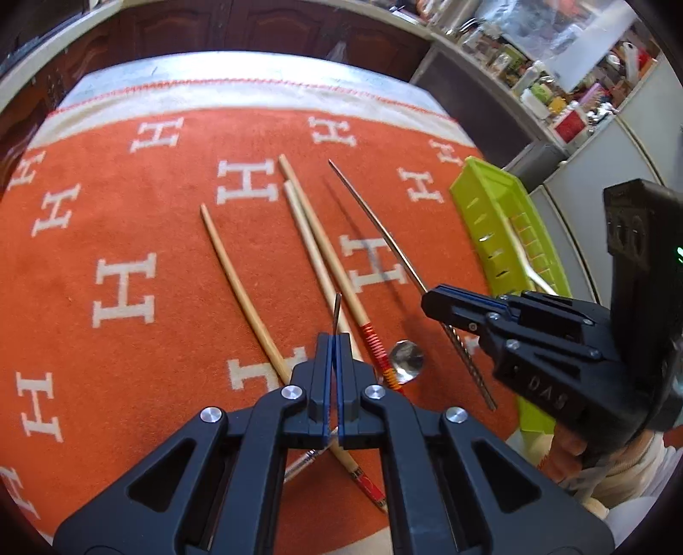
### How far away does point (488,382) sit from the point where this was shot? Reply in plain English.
18.0 cm, roughly.

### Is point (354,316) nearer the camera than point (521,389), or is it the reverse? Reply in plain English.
Point (521,389) is closer to the camera.

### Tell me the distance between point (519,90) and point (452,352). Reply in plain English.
Approximately 103.7 cm.

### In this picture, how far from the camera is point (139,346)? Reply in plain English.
11.4 cm or so.

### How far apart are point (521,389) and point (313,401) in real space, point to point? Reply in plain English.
~8.2 cm

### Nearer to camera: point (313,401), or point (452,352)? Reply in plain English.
Pretty sure it's point (313,401).

